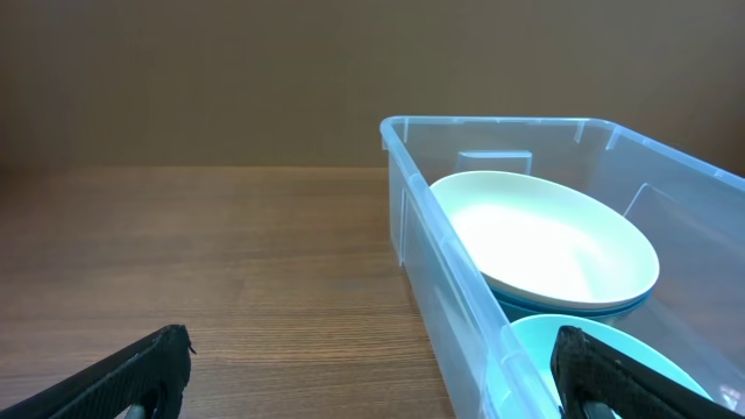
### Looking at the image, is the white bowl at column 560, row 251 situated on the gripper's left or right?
Right.

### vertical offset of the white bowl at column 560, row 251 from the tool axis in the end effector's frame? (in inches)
Move 5.4 inches down.

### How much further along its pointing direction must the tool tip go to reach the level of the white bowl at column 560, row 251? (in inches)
Still 10.3 inches.

